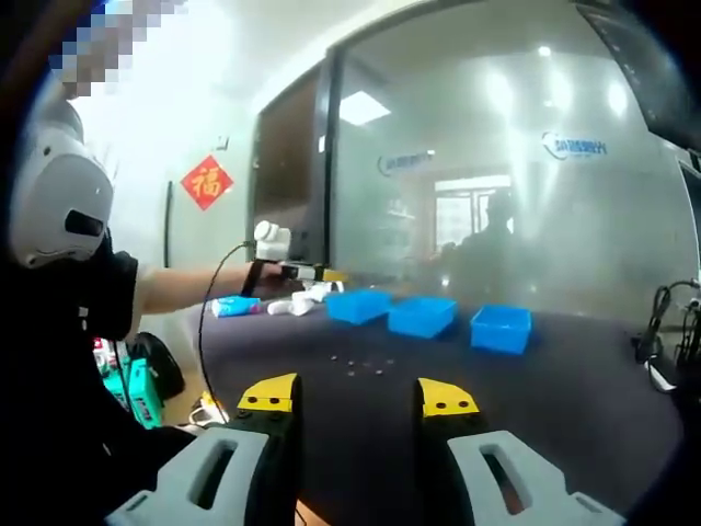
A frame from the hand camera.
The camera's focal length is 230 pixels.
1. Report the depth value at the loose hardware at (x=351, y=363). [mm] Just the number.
350
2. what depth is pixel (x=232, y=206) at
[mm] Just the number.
1581
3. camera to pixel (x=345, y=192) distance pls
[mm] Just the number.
1020
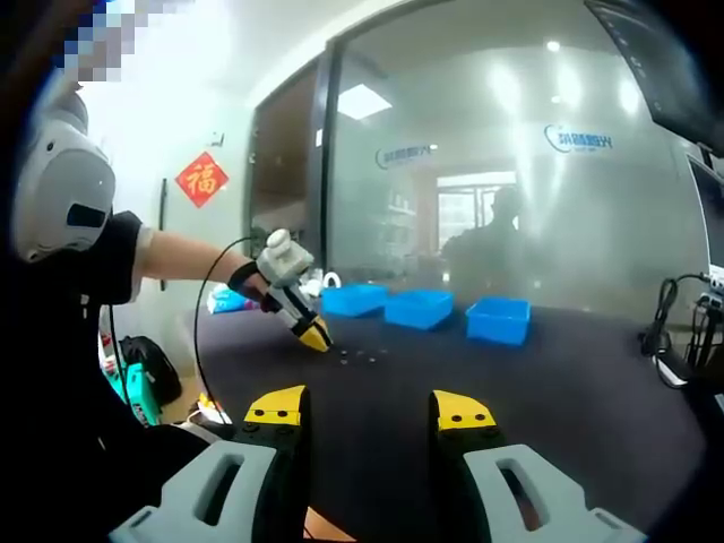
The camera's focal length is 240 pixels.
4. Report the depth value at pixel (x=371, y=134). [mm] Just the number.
878
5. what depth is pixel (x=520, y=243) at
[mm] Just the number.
613
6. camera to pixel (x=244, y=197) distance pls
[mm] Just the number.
1612
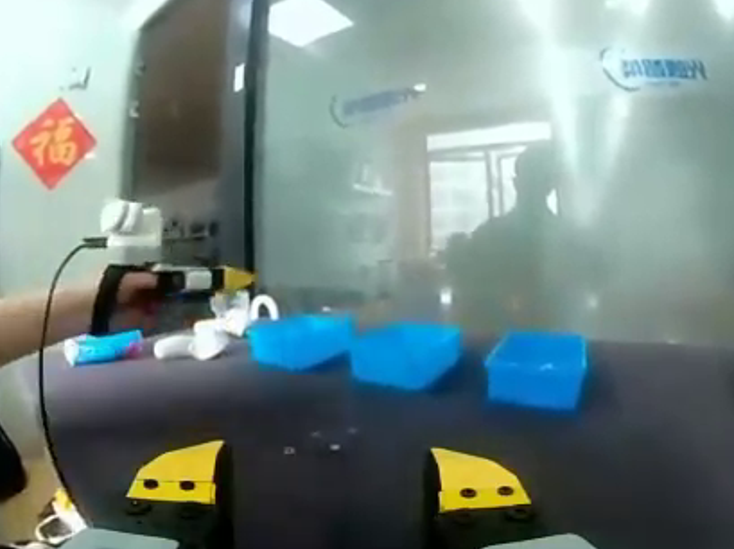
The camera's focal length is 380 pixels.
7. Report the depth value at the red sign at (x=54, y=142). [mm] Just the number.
1227
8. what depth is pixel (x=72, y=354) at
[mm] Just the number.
487
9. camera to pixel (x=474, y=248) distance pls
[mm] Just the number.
744
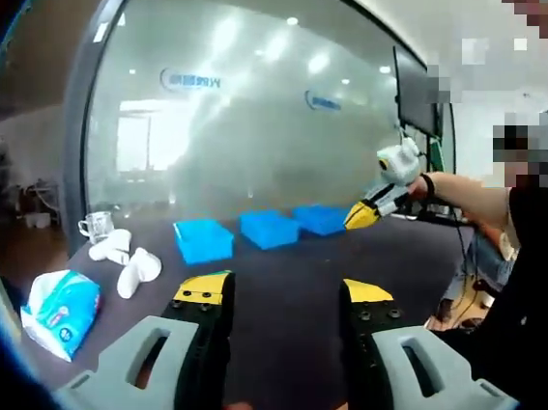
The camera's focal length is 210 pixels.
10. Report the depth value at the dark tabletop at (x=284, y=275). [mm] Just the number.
376
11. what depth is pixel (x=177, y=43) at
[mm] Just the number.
538
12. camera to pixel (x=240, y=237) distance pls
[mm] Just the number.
585
